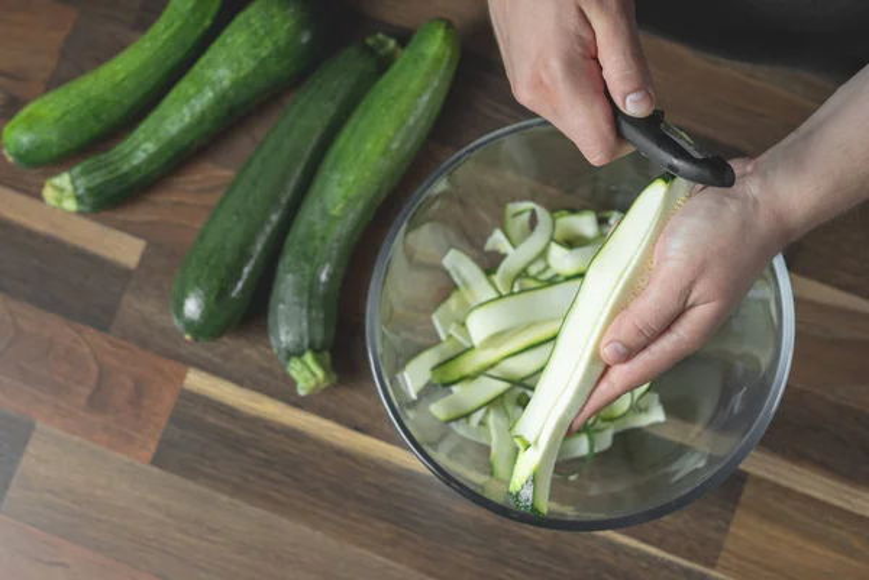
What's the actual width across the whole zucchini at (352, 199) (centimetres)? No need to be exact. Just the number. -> 4
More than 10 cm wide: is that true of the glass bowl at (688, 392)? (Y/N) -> Y.
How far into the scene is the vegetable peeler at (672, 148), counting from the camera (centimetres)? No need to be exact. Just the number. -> 67
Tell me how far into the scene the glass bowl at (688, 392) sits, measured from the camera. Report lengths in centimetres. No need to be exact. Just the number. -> 87
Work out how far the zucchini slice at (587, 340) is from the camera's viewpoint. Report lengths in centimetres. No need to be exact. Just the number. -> 75
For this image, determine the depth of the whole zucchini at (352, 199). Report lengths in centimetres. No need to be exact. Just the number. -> 88
